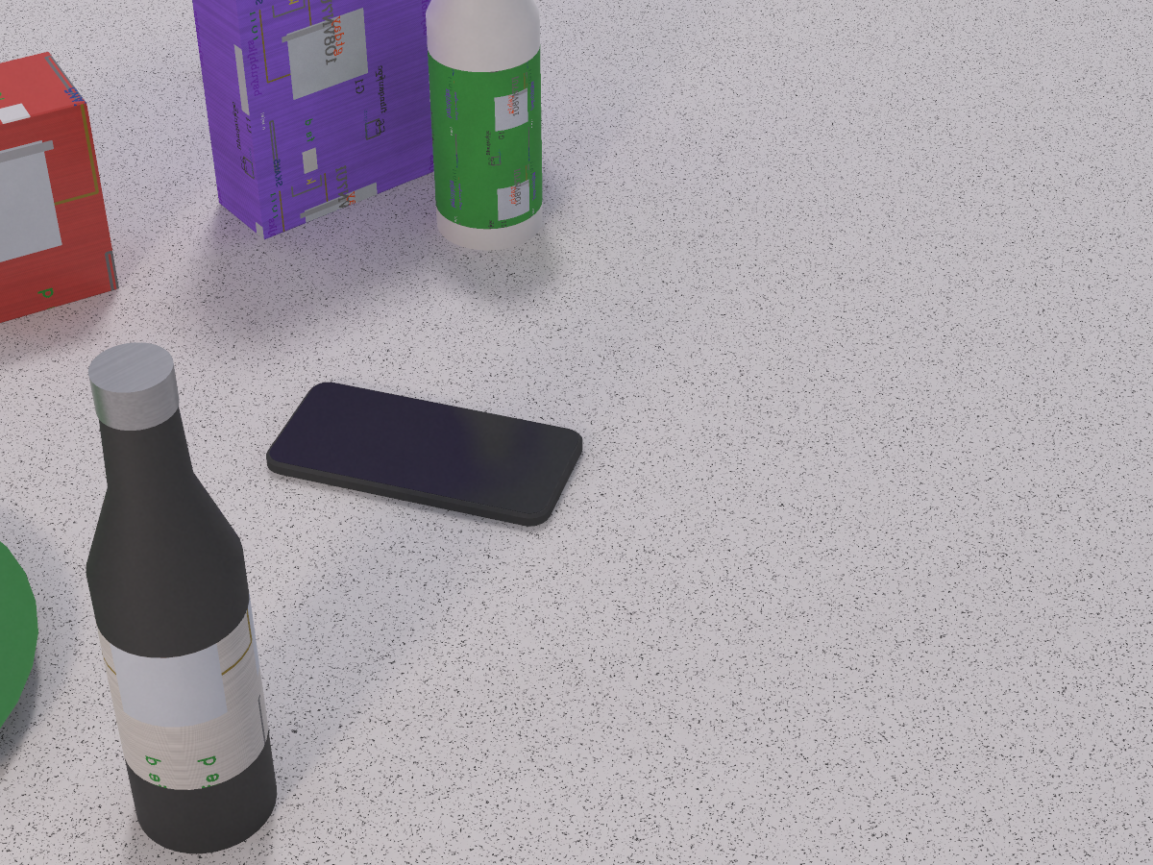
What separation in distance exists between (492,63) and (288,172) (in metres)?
0.15

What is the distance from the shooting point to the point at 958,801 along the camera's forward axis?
859 mm

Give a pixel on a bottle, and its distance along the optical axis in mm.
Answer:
[174,620], 754 mm

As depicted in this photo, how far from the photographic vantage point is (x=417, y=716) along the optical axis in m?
0.90

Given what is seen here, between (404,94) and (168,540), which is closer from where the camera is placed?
(168,540)

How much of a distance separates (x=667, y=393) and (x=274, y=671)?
28.0 cm

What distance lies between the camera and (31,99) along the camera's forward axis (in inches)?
42.70

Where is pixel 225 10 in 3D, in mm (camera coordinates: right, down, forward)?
(-195, -235, 1116)

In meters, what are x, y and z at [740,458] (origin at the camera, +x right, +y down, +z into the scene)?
(0.085, 0.014, 1.039)

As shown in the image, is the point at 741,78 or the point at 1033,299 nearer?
the point at 1033,299

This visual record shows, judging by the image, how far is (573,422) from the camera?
1.06 metres

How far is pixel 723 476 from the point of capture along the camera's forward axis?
102.8 centimetres

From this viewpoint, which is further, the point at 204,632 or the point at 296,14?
the point at 296,14

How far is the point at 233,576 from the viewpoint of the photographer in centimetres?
76.6

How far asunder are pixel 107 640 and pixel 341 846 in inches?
5.57

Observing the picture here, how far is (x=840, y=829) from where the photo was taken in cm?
84.7

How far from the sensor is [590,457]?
103.9cm

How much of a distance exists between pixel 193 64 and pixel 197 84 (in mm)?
28
